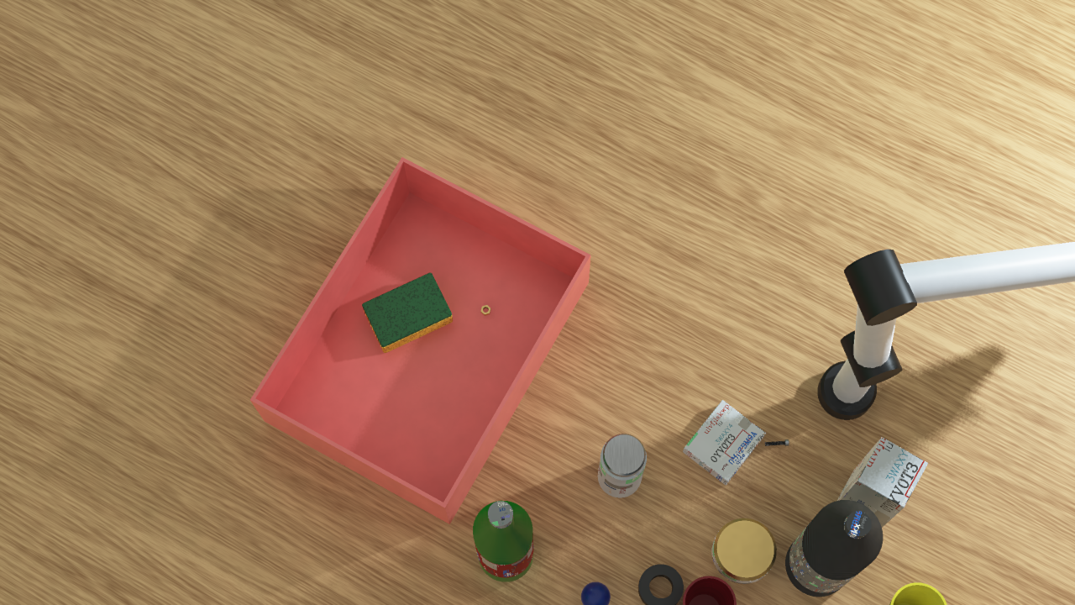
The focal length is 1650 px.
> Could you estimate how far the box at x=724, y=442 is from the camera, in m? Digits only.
2.28
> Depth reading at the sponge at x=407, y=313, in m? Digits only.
2.33
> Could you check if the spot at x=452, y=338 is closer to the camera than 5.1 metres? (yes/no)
Yes
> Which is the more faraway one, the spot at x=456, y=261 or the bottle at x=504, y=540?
spot at x=456, y=261
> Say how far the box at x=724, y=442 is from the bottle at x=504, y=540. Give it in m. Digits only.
0.40
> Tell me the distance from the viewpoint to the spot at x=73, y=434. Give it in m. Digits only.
2.32
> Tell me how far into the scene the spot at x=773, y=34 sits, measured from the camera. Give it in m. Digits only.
2.50
